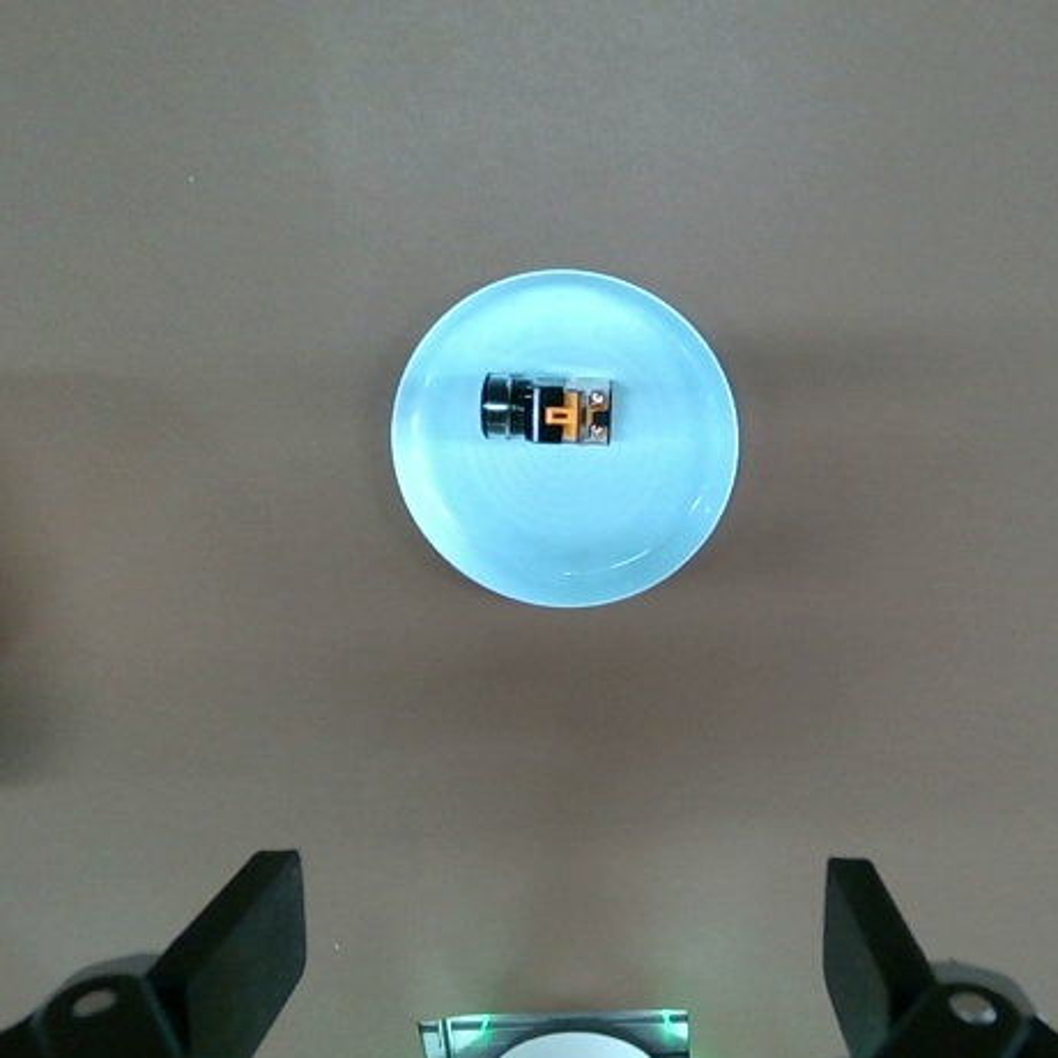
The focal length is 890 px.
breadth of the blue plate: 0.186 metres
